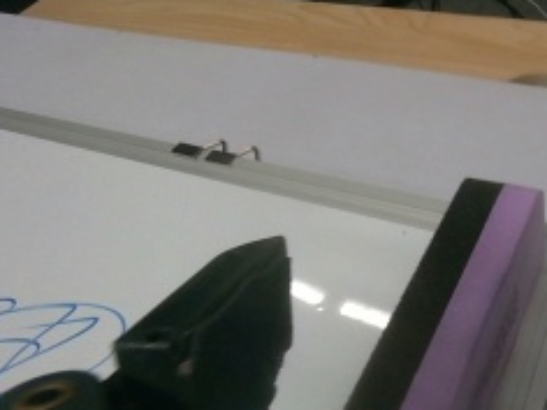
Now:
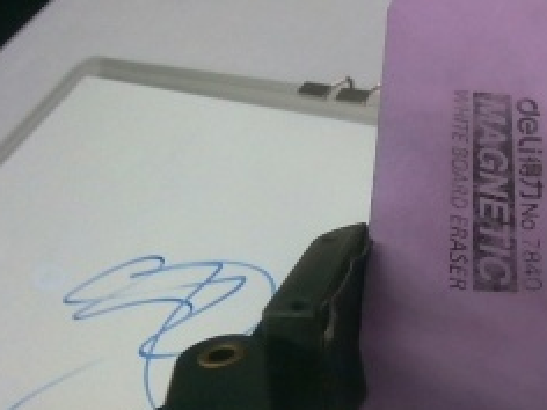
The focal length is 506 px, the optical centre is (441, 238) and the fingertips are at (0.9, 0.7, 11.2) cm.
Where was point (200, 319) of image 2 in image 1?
[46, 358]
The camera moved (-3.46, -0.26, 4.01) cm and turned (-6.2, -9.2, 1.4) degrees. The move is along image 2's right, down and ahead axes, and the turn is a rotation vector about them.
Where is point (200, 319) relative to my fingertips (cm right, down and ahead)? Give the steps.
In image 1: (46, 358)
Lens distortion: small, but there's too little parallax to triangulate reliably
Depth ≈ 21.0 cm
Right of the camera = (x - centre x) · depth / focal length = (200 - 441) · 21.0 / 506 = -10.0 cm
Down from the camera = (y - centre y) · depth / focal length = (319 - 238) · 21.0 / 506 = 3.4 cm
From the fingertips = (right, down, depth) - fingertips = (-10.0, 3.4, 21.0) - (0.9, 0.7, 11.2) = (-10.9, 2.7, 9.8) cm
If I closed now, would that point be between the fingertips? no
